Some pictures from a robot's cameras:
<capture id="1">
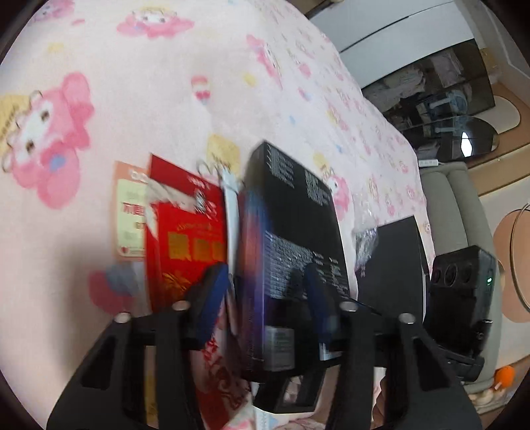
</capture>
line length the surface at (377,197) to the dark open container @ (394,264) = 24.1 centimetres
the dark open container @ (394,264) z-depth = 25.8 centimetres
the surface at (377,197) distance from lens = 45.0 centimetres
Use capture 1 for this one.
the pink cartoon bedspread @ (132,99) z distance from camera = 10.4 centimetres
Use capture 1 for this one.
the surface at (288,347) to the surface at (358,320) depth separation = 3.6 centimetres
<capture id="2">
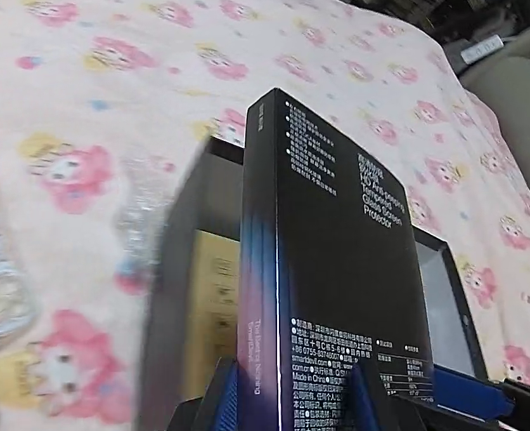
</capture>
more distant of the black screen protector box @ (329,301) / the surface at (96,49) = The surface at (96,49)
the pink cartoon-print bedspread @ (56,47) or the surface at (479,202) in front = The pink cartoon-print bedspread @ (56,47)
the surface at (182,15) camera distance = 61.4 centimetres
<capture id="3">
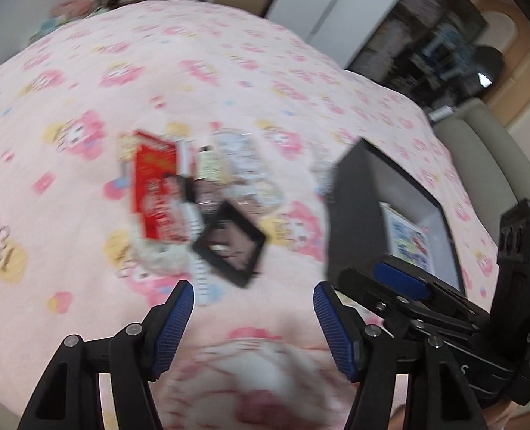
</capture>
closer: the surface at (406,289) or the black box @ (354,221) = The surface at (406,289)
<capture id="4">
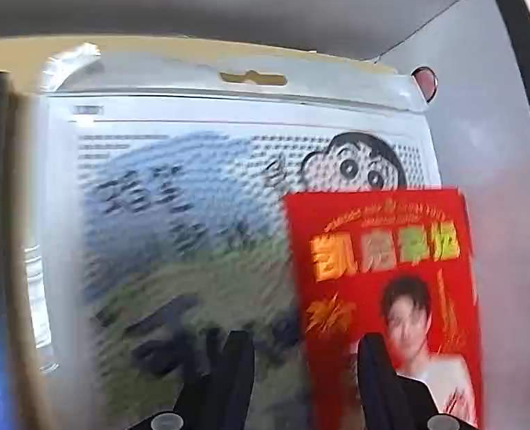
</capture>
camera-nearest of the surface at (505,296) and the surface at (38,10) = The surface at (38,10)
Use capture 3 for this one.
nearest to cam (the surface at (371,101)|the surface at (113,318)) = The surface at (113,318)
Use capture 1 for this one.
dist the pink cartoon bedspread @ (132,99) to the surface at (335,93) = 54.7 centimetres
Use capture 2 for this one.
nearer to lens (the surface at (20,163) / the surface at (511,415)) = The surface at (511,415)
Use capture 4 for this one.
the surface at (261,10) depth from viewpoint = 16.8 centimetres
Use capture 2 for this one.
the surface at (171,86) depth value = 48.1 centimetres
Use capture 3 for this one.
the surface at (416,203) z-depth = 45.2 centimetres
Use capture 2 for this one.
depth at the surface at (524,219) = 66.5 centimetres
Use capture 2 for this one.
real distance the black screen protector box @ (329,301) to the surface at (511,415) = 12.3 centimetres
